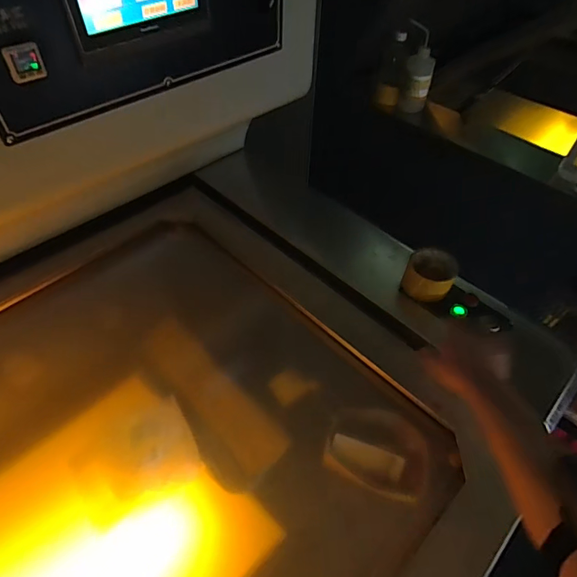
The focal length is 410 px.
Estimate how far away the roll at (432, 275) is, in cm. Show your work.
Opposite edges: (402, 276), (457, 276)
Actual size ≈ 9.9 cm
Size in the image = 457 - 402 = 55 px
Depth = focal length * actual size / size in the image = 410 * 9.9 / 55 = 73.8 cm
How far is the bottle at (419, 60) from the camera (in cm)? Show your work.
Opposite edges: (422, 24), (411, 113)
Actual size ≈ 24.7 cm
Size in the image = sqrt((422 - 411)^2 + (113 - 24)^2) = 90 px
Depth = focal length * actual size / size in the image = 410 * 24.7 / 90 = 112.5 cm
